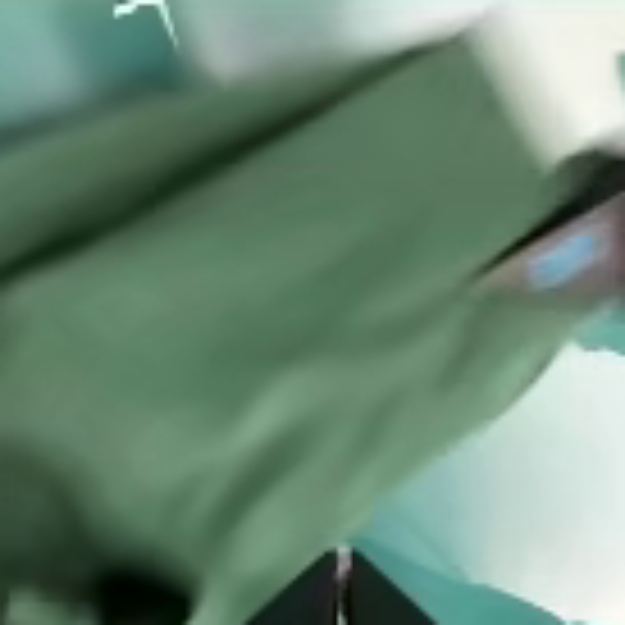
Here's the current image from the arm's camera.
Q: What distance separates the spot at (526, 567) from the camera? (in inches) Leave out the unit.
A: 24.0
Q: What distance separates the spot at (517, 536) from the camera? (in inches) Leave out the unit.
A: 23.7
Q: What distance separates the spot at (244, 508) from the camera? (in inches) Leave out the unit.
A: 16.3
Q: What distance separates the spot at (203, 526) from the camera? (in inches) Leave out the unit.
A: 15.8
